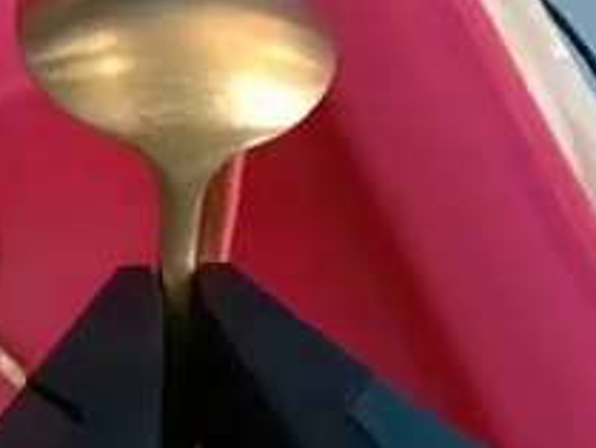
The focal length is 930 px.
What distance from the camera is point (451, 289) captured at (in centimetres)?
16.0

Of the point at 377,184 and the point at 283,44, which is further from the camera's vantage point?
the point at 377,184

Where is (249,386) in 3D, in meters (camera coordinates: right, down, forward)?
(-0.004, 0.013, 0.078)

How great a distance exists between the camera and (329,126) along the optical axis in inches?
6.64

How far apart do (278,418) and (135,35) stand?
0.140 feet

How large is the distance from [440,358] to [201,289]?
0.258 feet

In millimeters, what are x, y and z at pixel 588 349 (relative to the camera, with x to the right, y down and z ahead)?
(36, 16, 130)

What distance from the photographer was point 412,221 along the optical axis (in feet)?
0.529

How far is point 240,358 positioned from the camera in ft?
0.268

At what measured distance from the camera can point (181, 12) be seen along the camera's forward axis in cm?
9.4

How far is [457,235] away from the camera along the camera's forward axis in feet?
0.492

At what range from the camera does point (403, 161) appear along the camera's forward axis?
0.155 m

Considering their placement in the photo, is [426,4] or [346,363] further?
[426,4]

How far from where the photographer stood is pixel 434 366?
0.168 metres

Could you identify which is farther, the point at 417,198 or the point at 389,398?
the point at 417,198

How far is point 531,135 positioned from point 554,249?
0.051 ft

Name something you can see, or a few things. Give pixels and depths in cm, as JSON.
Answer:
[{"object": "gold spoon", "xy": [175, 64], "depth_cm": 9.5}, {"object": "bowl", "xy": [72, 241], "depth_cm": 16.5}]

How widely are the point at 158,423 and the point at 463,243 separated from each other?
0.088 m
